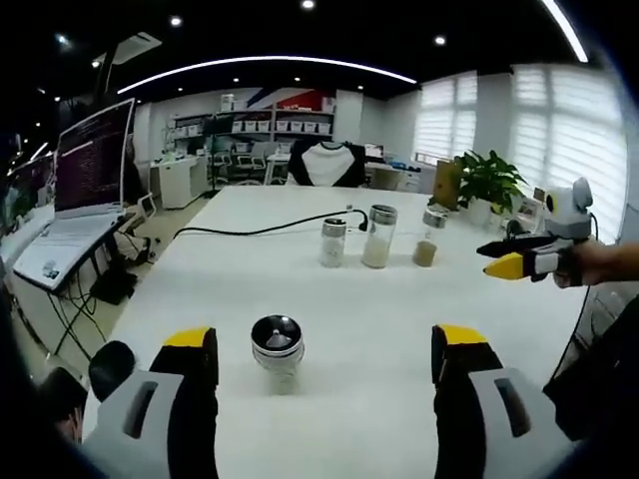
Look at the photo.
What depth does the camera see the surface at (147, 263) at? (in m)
1.462
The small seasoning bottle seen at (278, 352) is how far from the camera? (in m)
0.142
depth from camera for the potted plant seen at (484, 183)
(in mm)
720
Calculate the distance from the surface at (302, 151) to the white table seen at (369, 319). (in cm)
116.3
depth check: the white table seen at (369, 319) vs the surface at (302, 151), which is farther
surface at (302, 151)
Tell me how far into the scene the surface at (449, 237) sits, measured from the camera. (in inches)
25.3
